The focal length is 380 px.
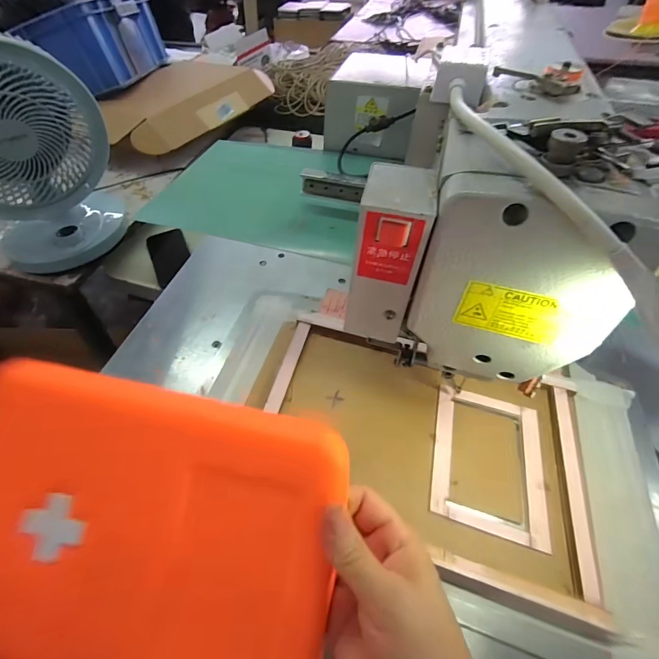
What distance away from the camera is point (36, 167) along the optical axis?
46.9 centimetres

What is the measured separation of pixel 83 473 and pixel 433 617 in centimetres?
22.1

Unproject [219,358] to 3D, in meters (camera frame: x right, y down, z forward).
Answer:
(-0.126, 0.031, 0.427)

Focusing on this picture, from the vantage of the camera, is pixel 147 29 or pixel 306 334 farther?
pixel 147 29

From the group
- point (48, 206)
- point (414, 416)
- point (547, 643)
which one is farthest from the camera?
point (48, 206)

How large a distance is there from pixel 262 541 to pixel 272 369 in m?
0.207

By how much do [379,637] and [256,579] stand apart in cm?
7.2

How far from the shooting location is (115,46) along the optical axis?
0.731 metres

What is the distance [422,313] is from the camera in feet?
0.874

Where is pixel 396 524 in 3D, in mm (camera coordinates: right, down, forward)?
(39, 116, 252)

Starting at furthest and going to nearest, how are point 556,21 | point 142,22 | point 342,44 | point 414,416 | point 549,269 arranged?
point 556,21 → point 342,44 → point 142,22 → point 414,416 → point 549,269

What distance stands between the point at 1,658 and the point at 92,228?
512mm

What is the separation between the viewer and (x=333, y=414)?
397 millimetres

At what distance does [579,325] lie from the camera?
238 mm

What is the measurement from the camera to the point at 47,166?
1.577 ft

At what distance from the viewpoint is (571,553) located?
341 mm

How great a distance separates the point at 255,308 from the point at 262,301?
1.5 centimetres

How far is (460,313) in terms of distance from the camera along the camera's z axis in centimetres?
25.6

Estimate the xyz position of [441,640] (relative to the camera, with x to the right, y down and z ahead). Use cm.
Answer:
(5.3, 15.0, 21.3)

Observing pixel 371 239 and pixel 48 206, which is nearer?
pixel 371 239

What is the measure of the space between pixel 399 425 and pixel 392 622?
19.6 centimetres

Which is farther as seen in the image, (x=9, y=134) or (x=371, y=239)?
(x=9, y=134)

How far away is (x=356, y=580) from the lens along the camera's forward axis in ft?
0.720
